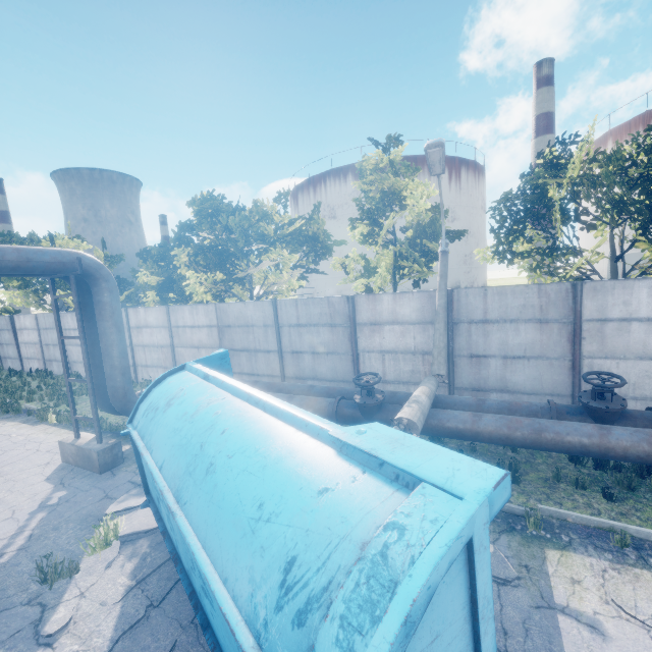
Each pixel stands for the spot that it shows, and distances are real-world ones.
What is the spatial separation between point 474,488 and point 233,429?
247cm

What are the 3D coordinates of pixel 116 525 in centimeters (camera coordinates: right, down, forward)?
(-355, 337, 552)

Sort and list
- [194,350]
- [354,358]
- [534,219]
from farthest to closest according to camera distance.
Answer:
1. [194,350]
2. [534,219]
3. [354,358]

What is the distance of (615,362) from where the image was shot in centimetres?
768

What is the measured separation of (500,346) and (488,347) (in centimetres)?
30

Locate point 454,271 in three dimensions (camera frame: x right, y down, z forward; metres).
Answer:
(29.85, -12.62, 75.50)

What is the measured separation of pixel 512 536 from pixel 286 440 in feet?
14.6

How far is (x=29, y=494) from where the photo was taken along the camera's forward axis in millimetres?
7199

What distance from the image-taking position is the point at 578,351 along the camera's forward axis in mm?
7949

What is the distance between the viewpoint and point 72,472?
802cm

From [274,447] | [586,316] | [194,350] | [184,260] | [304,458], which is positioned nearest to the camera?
[304,458]

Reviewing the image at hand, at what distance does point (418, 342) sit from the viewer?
31.7 ft

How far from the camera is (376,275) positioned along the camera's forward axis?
15.2 metres

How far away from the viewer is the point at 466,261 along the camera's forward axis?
253 ft

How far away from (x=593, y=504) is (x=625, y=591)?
186 cm

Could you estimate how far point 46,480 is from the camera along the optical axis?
774 centimetres

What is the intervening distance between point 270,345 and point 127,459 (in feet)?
17.9

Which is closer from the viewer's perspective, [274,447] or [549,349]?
[274,447]

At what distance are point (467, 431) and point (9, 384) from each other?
71.0ft

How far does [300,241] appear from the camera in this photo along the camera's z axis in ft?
51.1

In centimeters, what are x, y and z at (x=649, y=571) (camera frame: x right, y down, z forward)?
(431, 326, 434)

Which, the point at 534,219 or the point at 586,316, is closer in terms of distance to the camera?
the point at 586,316
